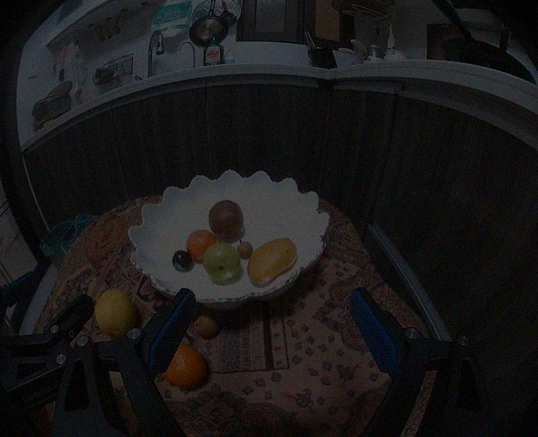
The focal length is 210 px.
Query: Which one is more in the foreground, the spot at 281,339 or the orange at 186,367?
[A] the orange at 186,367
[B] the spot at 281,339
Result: [A]
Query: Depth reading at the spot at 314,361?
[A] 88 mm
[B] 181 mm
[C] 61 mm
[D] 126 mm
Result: [B]
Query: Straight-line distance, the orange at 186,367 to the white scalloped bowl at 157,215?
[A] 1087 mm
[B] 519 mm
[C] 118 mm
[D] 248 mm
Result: [D]
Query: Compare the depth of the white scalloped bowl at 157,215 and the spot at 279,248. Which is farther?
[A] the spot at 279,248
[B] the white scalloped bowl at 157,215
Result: [B]
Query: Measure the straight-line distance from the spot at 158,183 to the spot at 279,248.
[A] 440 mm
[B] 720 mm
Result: [B]
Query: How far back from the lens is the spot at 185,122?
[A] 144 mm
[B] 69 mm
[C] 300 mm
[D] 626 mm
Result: [D]
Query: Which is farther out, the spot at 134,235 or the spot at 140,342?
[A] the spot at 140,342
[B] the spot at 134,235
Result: [B]
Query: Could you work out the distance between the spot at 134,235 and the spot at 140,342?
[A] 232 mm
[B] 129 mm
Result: [A]
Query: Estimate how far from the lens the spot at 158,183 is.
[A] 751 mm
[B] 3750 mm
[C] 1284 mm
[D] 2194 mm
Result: [A]
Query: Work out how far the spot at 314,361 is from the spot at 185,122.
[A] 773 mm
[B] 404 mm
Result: [A]
